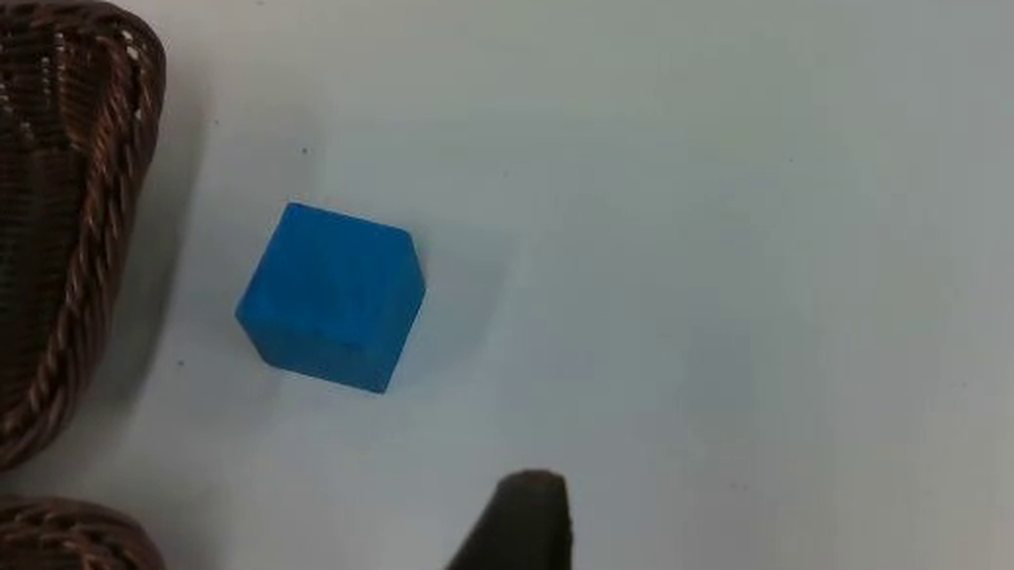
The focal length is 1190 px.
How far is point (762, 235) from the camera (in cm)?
50.4
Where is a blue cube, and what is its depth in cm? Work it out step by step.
Pixel: (333, 295)
Edges: (253, 276), (414, 318)
Span in pixels = sqrt((414 - 253)^2 + (318 - 276)^2) = 166 px
Physical span ≈ 6.5 cm
Distance = focal length * physical span / span in pixels = 1190 * 6.5 / 166 = 46.6 cm
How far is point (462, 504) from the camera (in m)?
0.44
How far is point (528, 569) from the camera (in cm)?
9.0
